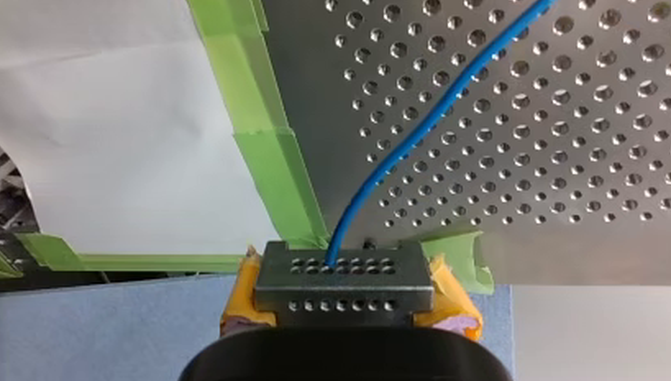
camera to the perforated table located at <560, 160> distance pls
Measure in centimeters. 29.8 centimeters
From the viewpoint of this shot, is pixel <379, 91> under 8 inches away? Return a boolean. False
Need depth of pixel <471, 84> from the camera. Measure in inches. 10.9 inches
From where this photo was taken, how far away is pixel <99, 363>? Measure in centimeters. 52.8 centimeters
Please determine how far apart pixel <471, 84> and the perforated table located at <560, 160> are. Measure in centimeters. 7.5 centimeters
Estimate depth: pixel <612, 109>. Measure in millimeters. 267 millimeters
